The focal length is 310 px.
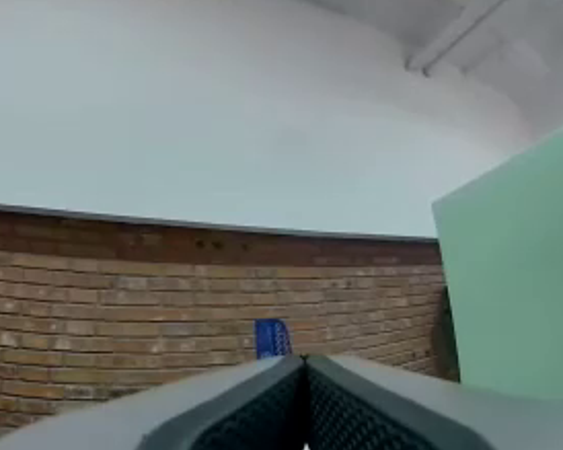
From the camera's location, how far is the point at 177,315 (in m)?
1.17

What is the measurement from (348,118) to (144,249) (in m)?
1.22

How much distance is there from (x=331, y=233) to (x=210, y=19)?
1277mm

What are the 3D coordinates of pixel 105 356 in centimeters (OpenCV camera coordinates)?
(-64.2, 48.3, 102.7)

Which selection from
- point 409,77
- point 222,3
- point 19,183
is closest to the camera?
point 19,183

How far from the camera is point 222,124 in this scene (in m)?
1.31

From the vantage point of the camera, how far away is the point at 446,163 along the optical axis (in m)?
1.90

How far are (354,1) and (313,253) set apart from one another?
5.927 feet

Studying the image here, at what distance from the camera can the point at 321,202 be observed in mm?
1403

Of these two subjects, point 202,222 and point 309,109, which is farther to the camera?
point 309,109

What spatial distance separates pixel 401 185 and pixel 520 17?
6.649ft

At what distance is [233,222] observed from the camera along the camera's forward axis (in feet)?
3.98

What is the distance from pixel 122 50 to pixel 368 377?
5.112ft

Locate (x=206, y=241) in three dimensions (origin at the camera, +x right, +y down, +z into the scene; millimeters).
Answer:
(-314, 70, 1293)

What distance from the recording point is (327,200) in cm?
142.2

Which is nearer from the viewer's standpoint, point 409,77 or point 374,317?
point 374,317

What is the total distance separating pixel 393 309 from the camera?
156.6 cm

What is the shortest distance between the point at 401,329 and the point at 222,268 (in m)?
1.00

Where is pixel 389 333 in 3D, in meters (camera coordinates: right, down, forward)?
(0.551, 0.573, 1.515)

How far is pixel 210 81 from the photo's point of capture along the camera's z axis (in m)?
1.34

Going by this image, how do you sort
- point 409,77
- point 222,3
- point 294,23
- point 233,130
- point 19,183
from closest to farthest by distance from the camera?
point 19,183, point 233,130, point 222,3, point 294,23, point 409,77

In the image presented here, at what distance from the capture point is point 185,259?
124.1 cm

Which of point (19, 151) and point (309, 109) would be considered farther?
point (309, 109)
